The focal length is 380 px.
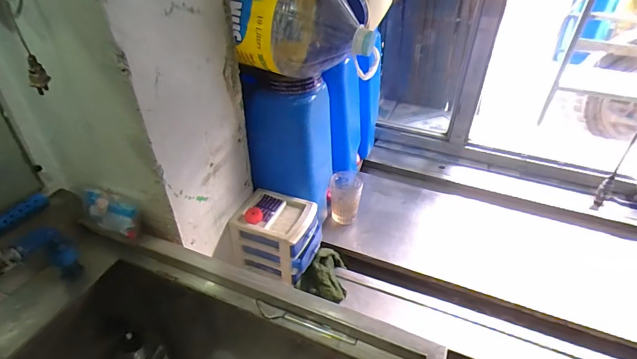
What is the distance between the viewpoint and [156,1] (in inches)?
20.52

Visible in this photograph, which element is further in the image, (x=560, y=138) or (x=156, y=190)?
(x=560, y=138)

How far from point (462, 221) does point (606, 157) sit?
0.688m

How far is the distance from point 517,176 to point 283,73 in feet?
2.855

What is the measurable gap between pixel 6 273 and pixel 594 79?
92.78 inches

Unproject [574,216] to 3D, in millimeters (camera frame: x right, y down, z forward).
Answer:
(756, 108, 1123)

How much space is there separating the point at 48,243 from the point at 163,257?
0.172 m

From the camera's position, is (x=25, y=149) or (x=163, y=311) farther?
(x=163, y=311)

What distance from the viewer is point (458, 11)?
1402mm

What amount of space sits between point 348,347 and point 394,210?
57.4 centimetres

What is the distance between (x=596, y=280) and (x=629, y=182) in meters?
0.364

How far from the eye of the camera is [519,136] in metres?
1.510

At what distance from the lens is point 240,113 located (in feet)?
2.548

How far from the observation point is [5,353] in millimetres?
543

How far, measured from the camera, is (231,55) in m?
0.699

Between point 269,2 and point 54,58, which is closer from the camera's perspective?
point 54,58

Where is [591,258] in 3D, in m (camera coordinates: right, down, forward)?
(0.720, 0.207, 1.002)

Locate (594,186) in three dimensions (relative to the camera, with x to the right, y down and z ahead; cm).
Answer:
(80.6, 2.2, 111.0)

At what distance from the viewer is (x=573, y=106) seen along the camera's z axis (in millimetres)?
2303

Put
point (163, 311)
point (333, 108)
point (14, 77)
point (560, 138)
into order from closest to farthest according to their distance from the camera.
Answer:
point (14, 77) → point (163, 311) → point (333, 108) → point (560, 138)

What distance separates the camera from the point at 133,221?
666 mm

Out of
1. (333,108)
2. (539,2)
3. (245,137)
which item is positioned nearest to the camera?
(245,137)

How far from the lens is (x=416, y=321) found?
33.22 inches
